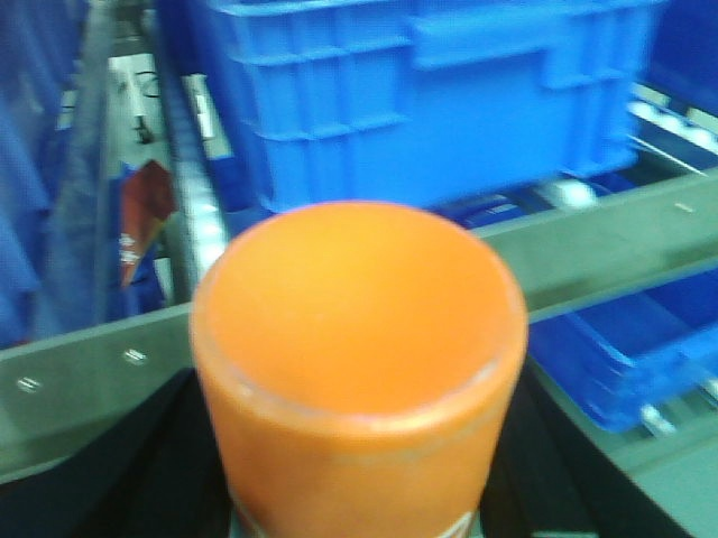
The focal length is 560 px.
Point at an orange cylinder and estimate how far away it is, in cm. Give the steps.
Location: (360, 349)
Endpoints: (196, 369), (521, 369)
Size in pixels = 521 - 196 = 325 px
True size ≈ 4.3 cm
Depth = focal length × true size / size in pixels = 560 × 4.3 / 325 = 7.4 cm
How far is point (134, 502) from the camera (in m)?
0.07
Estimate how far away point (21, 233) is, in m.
0.34
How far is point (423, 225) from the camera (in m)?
0.09
